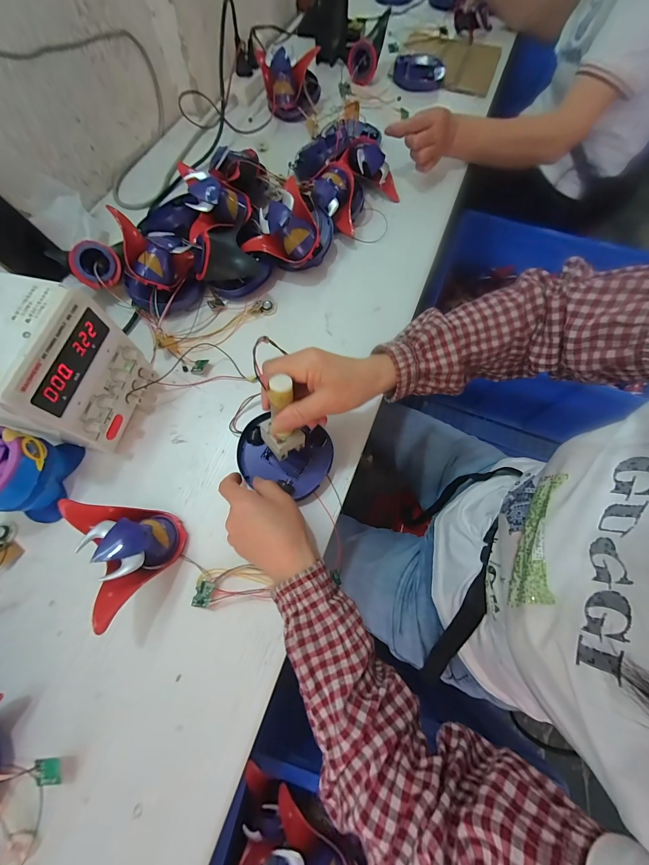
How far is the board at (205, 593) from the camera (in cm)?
33.9
